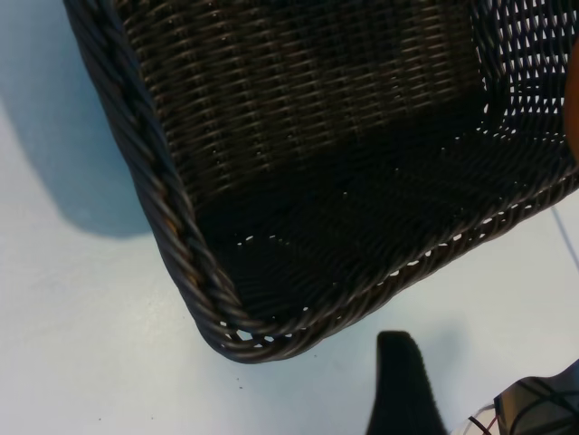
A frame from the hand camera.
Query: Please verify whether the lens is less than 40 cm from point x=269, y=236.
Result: yes
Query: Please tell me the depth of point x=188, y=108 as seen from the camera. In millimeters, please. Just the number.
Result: 166
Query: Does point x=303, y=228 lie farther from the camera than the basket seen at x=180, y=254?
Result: yes
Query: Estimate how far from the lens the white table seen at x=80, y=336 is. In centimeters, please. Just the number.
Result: 17
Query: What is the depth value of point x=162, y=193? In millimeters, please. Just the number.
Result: 127
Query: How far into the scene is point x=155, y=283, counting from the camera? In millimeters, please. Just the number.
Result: 176
